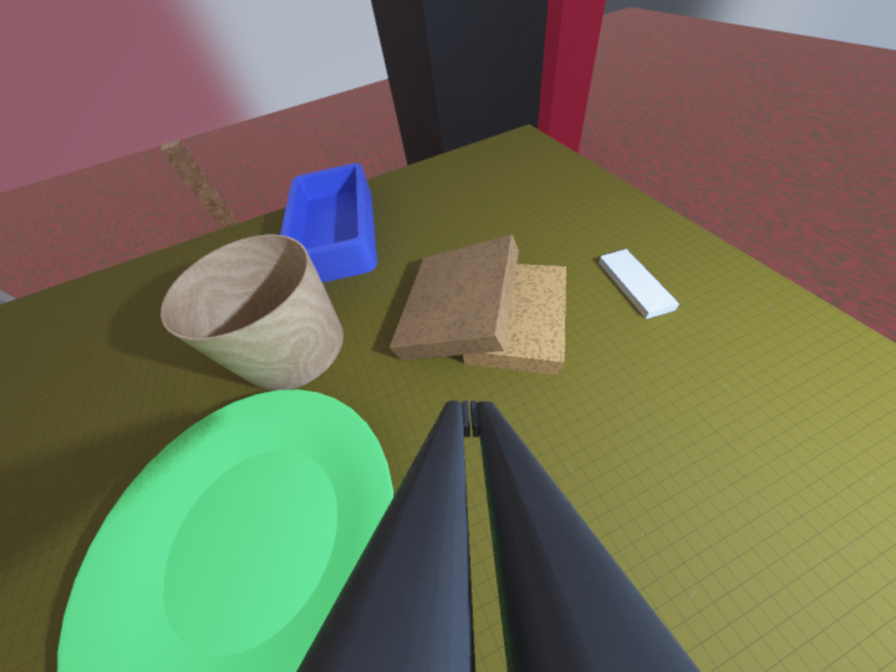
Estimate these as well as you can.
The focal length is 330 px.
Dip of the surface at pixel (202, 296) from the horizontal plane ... 86 degrees
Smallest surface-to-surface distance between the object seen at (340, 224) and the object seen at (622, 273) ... 27 cm
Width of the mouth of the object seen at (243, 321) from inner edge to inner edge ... 12 cm
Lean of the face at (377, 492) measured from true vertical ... 66 degrees
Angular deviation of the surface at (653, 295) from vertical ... 90 degrees
